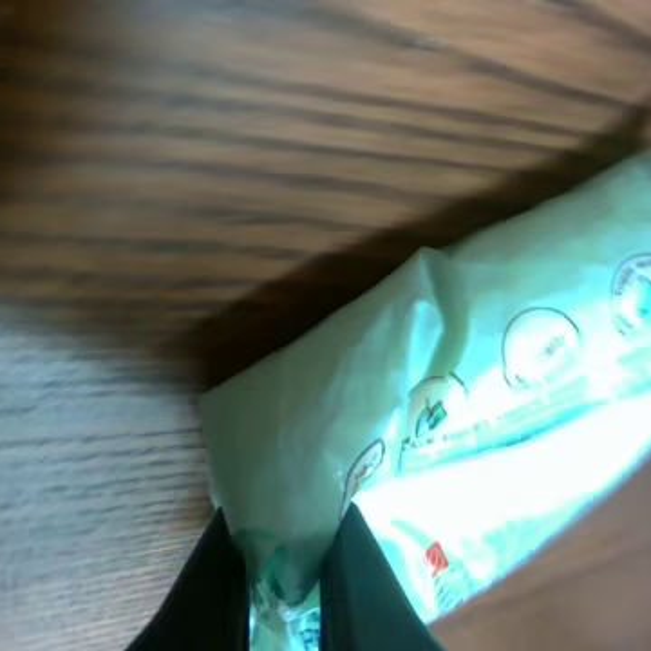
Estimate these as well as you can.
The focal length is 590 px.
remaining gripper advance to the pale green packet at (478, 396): 0.6 cm
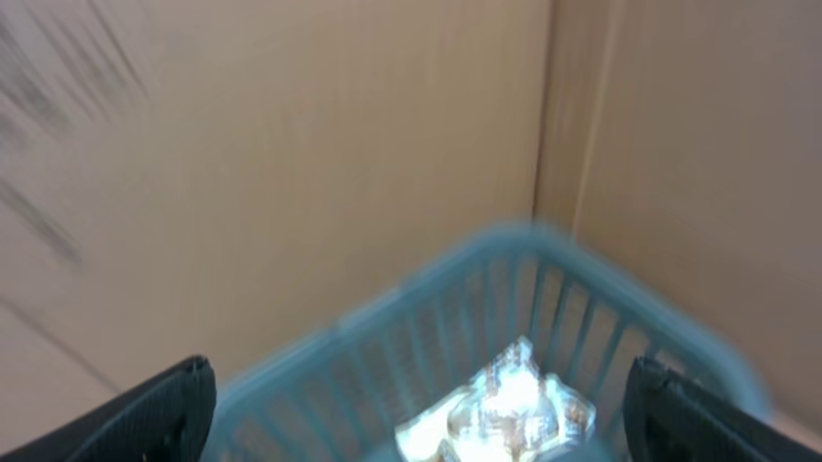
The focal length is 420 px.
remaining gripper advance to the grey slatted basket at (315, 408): 23.3 cm
